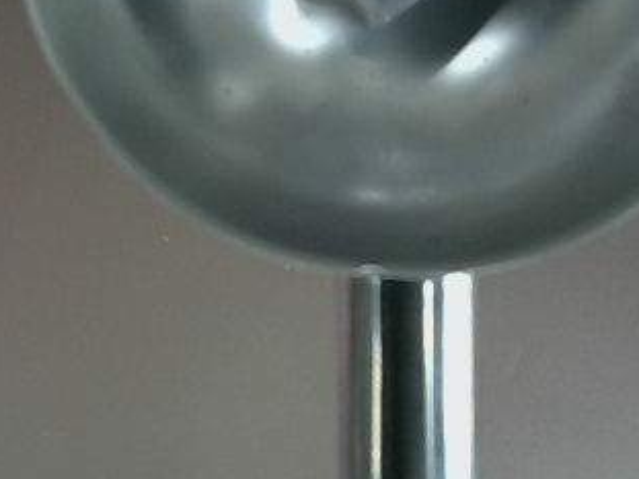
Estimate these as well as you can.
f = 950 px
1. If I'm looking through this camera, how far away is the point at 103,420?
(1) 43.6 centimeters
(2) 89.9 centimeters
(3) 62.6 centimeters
(1)
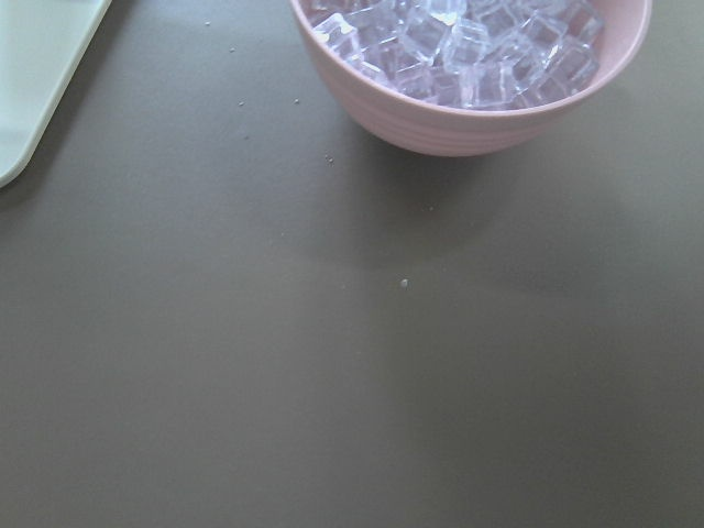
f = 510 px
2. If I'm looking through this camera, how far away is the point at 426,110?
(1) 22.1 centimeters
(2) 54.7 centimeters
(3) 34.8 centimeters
(1)
